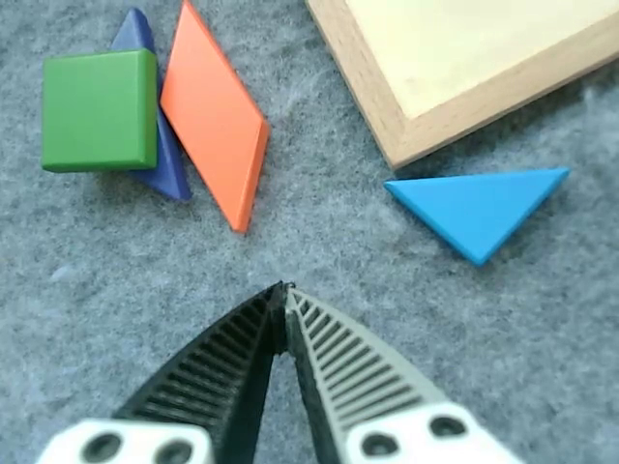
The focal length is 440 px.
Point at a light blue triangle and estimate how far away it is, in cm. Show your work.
Position in the image: (479, 208)
Edge pixels: (476, 174), (483, 263)
Apparent size = sqrt((483 - 476)**2 + (263 - 174)**2) = 89 px
Actual size ~ 2.3 cm
Depth = focal length * actual size / apparent size = 440 * 2.3 / 89 = 11.4 cm
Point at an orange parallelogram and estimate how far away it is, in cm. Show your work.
Position in the image: (215, 113)
Edge pixels: (178, 138), (248, 95)
Apparent size = sqrt((248 - 178)**2 + (138 - 95)**2) = 82 px
Actual size ~ 2.5 cm
Depth = focal length * actual size / apparent size = 440 * 2.5 / 82 = 13.4 cm
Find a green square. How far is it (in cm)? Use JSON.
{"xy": [99, 109], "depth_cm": 12.8}
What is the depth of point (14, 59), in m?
0.153
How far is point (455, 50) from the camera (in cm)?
12.2
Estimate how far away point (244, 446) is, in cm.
8.8
